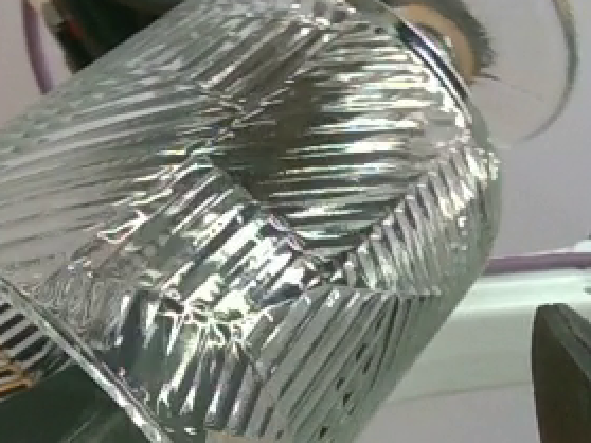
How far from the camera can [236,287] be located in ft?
0.450

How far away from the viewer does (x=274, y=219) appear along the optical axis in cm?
14.7

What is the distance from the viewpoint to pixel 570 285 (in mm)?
432

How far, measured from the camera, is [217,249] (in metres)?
0.139

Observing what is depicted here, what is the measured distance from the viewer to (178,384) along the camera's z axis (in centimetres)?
12.2

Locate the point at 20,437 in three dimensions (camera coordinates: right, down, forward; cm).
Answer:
(-2.5, 2.0, 8.8)

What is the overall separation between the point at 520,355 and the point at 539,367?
0.298 metres

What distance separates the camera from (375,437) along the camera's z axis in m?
0.906

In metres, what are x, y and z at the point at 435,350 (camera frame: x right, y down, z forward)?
(0.063, 0.058, 0.408)

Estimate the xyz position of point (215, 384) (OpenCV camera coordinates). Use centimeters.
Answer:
(-1.1, 2.3, 13.0)

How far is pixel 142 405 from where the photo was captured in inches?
4.22

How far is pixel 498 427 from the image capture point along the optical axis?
0.909m

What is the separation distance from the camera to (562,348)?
121 millimetres
